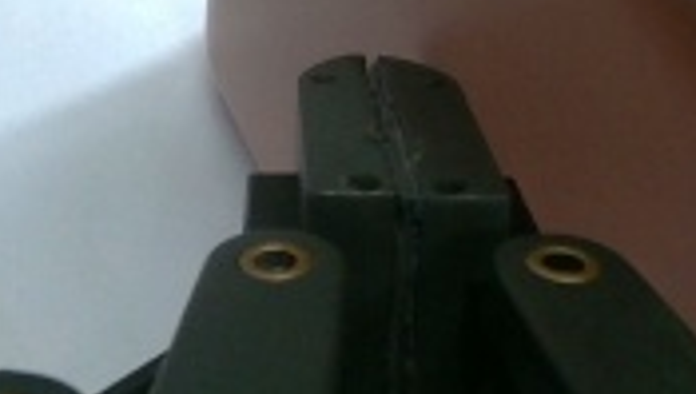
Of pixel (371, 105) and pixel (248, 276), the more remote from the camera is pixel (371, 105).
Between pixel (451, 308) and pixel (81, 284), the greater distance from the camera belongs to pixel (81, 284).
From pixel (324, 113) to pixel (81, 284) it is 86 mm.
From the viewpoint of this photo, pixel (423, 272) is 85 mm away.
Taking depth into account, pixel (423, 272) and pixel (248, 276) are 19 mm apart.
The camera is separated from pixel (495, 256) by 79 mm.
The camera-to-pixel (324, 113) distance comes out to 99 mm.
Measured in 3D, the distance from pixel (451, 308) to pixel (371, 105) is 27 mm.
